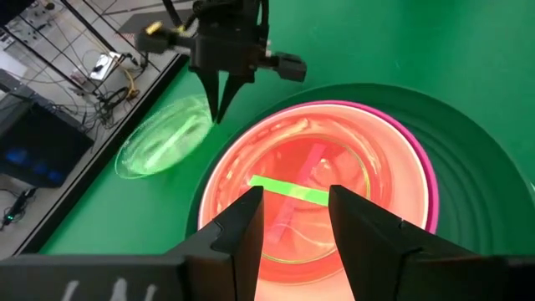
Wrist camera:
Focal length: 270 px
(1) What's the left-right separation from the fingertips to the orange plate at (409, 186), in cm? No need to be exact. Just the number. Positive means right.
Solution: +9
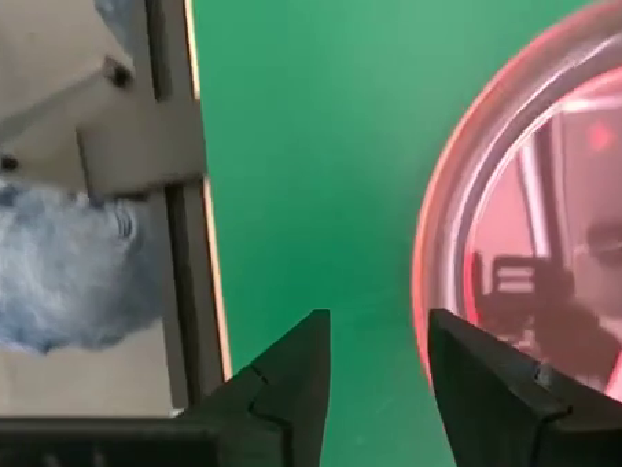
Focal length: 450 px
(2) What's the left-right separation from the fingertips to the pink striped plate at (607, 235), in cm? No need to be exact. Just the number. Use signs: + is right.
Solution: +7
